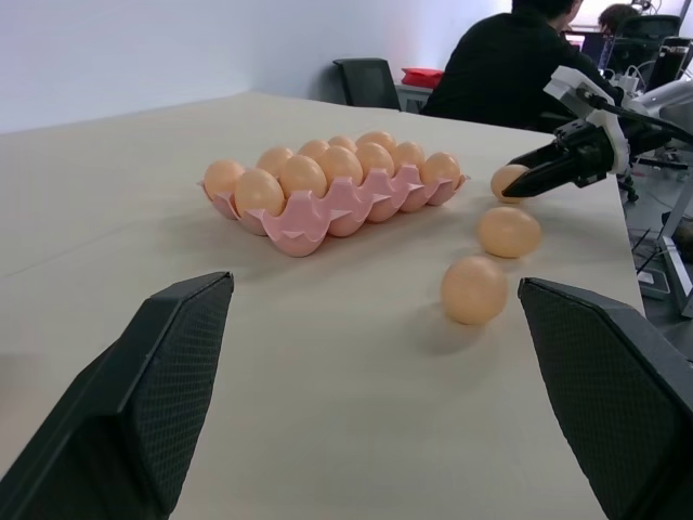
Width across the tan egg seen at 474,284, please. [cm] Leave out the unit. 3.6
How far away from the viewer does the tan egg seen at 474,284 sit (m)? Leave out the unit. 0.231
